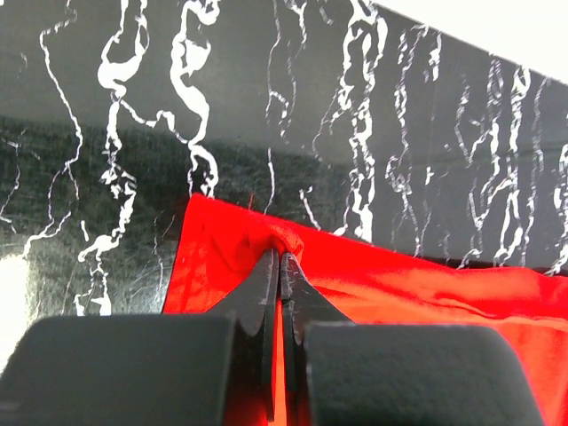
How far from the camera would you say point <341, 69> is? No need to be exact. Say it as you would aloud.
=> Twenty-seven centimetres
Looking at this photo, is point <406, 341> farther from the camera than point <221, 105>?
=> No
Check: point <512, 148> nearer than 30 centimetres to camera?
=> No
Is it point <166, 148> or point <492, 37> that's closer to the camera?
=> Point <166, 148>
What distance is there between point <492, 37> and point <221, 105>? No need to be exact. Say it as you would aloud.
=> Twenty-nine centimetres
Length of the straight line joining point <435, 29> and point <341, 69>? No need to be exact. Say it as you would aloud.
=> Eleven centimetres
